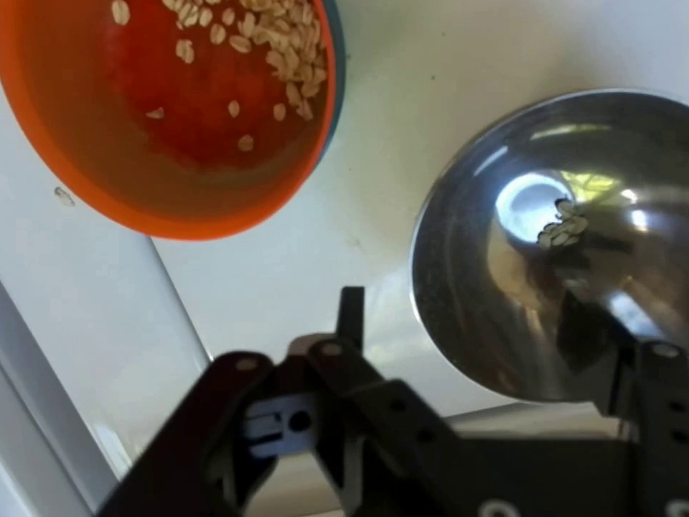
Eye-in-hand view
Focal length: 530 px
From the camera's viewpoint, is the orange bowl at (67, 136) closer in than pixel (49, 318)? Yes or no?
yes
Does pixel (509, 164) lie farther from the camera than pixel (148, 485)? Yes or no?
yes
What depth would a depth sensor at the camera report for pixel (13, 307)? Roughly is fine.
36 centimetres
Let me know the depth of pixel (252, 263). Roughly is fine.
26 centimetres
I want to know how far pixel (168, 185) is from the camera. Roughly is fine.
22 centimetres
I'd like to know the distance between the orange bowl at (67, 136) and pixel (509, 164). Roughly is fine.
17 centimetres
